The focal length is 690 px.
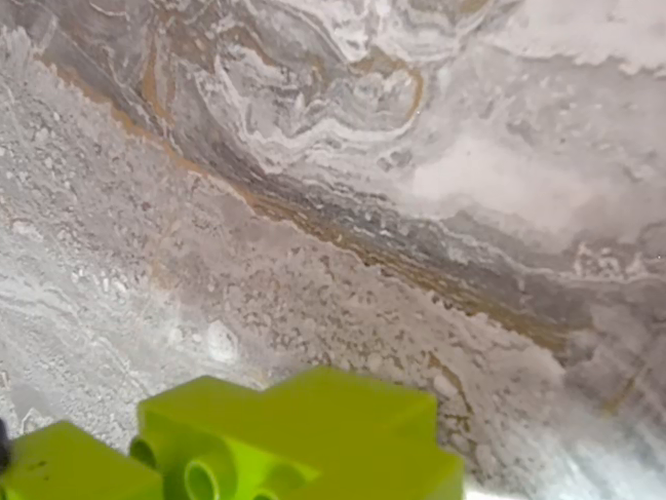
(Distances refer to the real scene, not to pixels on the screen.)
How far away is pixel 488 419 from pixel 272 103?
0.259ft

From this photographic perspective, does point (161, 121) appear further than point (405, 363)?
Yes

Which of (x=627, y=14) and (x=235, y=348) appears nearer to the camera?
(x=627, y=14)

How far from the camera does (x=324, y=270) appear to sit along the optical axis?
0.15 meters

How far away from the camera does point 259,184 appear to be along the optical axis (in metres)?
0.16

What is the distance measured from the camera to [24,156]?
0.21 meters

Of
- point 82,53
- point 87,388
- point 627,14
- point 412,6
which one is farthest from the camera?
point 87,388

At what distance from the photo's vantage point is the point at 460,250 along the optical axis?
136mm

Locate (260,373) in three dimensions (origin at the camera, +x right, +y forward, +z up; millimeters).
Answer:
(-18, 171, -29)

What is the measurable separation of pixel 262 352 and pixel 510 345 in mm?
63

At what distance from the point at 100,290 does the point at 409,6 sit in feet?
0.39

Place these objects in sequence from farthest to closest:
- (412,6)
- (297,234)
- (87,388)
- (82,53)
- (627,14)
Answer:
1. (87,388)
2. (82,53)
3. (297,234)
4. (412,6)
5. (627,14)

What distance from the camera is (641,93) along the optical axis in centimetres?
11.3

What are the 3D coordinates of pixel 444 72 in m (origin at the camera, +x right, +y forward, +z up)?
(0.021, 0.132, 0.031)

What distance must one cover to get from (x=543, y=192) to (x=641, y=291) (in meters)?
0.02

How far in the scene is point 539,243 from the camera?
0.13 meters

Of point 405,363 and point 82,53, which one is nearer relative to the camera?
point 405,363

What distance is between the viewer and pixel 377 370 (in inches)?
5.94

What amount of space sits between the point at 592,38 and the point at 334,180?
58 mm

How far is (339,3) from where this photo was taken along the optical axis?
14.2 centimetres

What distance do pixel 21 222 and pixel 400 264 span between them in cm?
13.4

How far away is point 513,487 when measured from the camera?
137 millimetres

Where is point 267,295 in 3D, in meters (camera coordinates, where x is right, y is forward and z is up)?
(-0.015, 0.165, -0.010)
